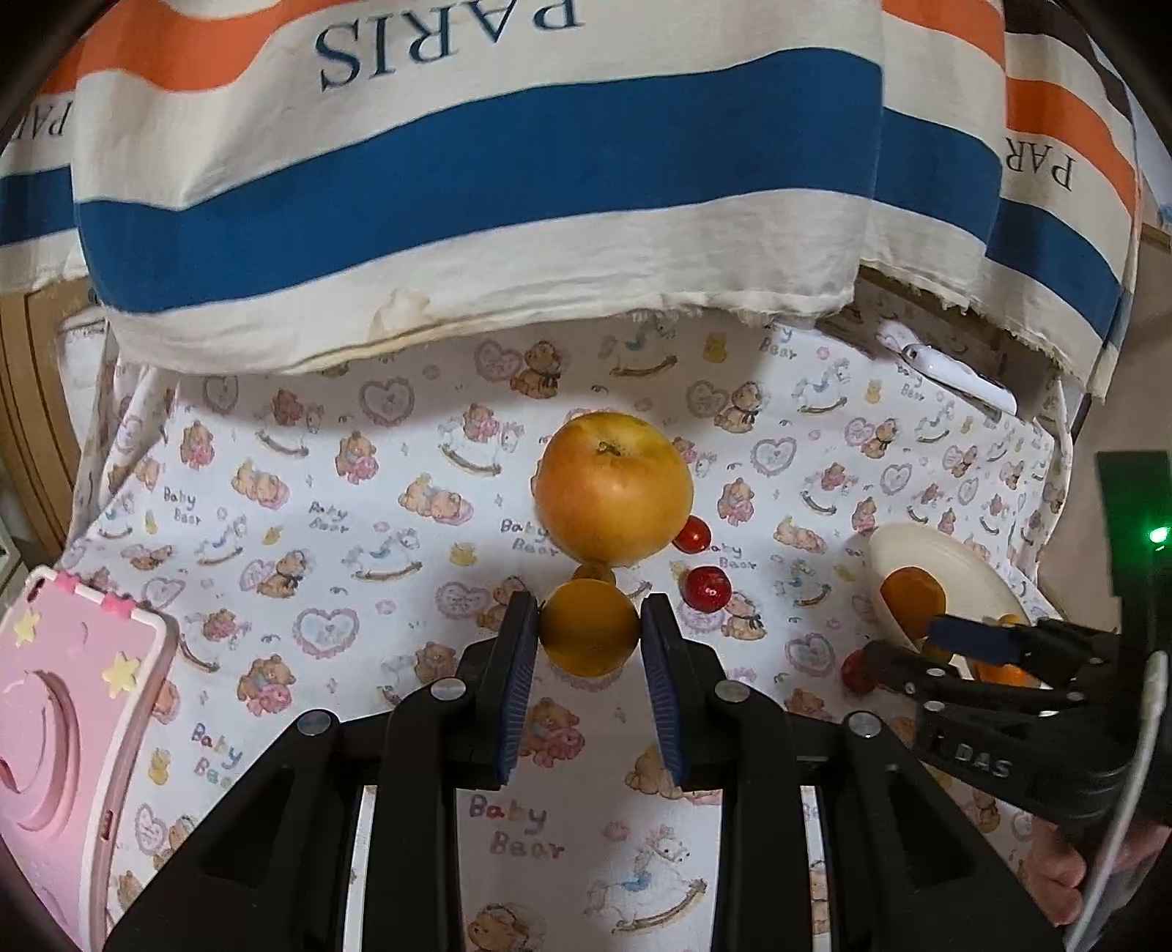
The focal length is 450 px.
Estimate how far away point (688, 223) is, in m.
0.156
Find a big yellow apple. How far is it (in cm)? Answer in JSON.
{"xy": [612, 487], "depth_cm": 21.5}
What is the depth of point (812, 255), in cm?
13.2
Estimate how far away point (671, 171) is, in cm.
14.9
